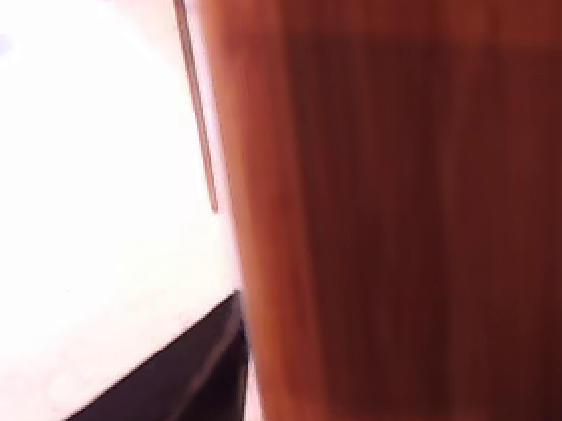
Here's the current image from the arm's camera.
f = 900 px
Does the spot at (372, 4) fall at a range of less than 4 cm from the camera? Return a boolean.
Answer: false
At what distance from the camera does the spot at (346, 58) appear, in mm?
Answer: That's 72 mm.
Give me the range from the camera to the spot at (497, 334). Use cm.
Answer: It's 8.6 cm away.
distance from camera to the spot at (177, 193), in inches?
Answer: Maybe 14.4 in.
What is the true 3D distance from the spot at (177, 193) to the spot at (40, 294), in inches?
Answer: ~2.5 in
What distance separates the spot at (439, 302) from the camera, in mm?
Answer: 84 mm or so.
